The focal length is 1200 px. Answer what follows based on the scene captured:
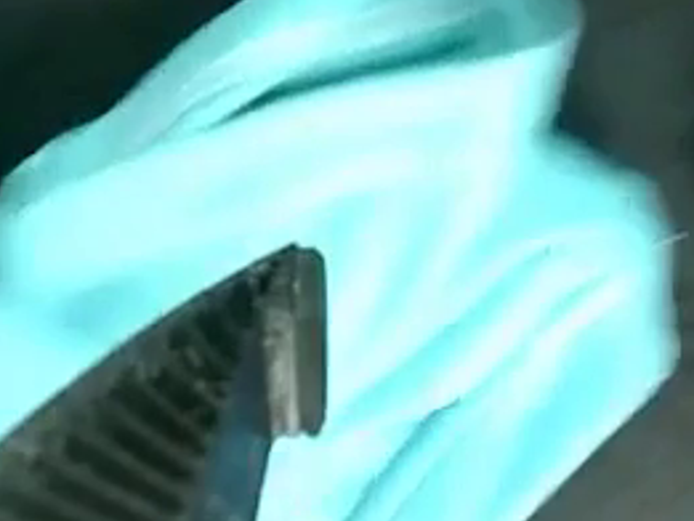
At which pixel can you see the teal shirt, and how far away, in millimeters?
(402, 142), 214 millimeters

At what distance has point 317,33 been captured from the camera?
21.2 cm

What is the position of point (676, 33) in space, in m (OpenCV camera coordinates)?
(0.063, -0.043, 0.226)

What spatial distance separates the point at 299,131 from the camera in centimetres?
21.2

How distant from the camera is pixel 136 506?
9.9 cm

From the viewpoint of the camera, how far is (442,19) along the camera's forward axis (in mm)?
212

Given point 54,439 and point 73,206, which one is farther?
point 73,206

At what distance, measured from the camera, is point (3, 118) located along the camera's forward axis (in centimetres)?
23.6

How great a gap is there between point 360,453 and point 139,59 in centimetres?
8.7

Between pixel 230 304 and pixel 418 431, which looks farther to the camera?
pixel 418 431

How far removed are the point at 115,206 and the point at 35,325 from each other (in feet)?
0.086

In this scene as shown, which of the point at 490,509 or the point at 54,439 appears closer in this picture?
the point at 54,439

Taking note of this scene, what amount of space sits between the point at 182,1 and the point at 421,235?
6.4cm

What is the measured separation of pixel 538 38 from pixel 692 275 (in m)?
0.065

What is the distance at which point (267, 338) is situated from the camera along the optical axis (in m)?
0.127

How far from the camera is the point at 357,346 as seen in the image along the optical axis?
22.9 cm

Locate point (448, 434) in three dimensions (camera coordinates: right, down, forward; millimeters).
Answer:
(20, 34, 242)

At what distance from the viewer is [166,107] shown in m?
0.214
